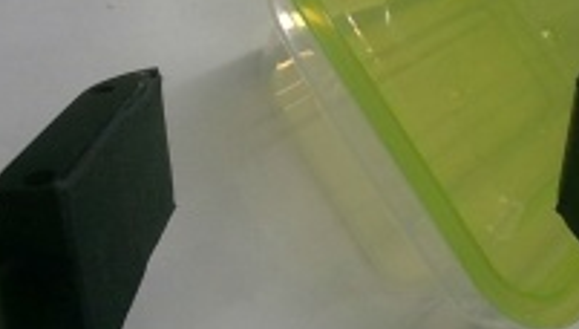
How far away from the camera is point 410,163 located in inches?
5.51

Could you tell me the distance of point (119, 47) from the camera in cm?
16.5

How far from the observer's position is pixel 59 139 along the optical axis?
81 mm

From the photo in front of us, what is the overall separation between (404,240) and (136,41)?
0.311 ft

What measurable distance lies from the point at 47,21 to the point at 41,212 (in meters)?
0.10

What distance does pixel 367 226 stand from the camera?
18.2 cm

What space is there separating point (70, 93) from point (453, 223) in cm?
9.7

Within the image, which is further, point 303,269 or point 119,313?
point 303,269

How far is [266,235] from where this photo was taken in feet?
0.55

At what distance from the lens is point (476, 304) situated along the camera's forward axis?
0.14 meters

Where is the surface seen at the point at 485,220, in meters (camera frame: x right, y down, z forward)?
(0.063, 0.018, 0.198)

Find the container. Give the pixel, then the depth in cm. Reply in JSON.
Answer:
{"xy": [499, 88], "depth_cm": 22.4}

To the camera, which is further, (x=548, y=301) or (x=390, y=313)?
(x=390, y=313)

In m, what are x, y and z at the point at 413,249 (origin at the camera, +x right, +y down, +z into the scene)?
(0.037, 0.025, 0.186)

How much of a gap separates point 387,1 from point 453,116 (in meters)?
0.04

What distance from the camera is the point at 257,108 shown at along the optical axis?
0.586 ft

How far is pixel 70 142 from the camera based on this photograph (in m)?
0.08

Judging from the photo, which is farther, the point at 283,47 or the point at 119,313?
the point at 283,47
